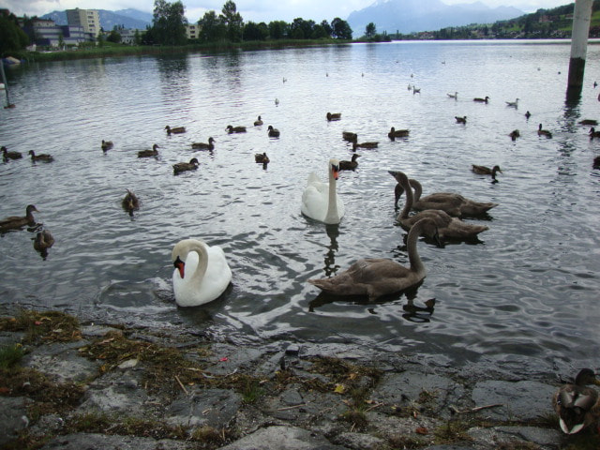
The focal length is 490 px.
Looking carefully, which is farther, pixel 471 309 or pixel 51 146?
pixel 51 146

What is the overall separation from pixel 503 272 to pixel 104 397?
287 inches

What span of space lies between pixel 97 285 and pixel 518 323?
294 inches

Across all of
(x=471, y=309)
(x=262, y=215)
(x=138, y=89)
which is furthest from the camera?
(x=138, y=89)

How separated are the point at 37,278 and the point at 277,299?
16.2 feet

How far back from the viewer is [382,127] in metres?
24.3

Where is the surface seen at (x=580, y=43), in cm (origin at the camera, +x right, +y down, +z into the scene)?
(1839, -1188, 3212)

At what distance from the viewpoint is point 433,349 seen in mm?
7086

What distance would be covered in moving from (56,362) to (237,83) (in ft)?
150

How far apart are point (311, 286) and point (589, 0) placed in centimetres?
3101

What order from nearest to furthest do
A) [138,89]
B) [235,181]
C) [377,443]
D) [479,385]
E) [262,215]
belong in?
[377,443]
[479,385]
[262,215]
[235,181]
[138,89]

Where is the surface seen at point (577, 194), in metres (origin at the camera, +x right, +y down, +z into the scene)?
(7.61, -0.83, 13.42)

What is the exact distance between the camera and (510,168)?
1631 centimetres

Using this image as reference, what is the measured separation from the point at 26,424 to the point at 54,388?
0.73m

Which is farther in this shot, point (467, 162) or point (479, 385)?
point (467, 162)

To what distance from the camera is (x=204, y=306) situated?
28.0ft

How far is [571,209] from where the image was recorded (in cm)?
1234

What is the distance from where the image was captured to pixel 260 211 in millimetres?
13141

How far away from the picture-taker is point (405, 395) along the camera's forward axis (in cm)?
573

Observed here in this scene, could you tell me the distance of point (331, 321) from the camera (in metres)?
7.92

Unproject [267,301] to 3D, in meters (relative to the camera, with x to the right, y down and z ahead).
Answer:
(-0.56, 1.33, 8.56)

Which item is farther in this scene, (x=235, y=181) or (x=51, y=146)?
(x=51, y=146)

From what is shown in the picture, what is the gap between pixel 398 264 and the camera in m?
9.00
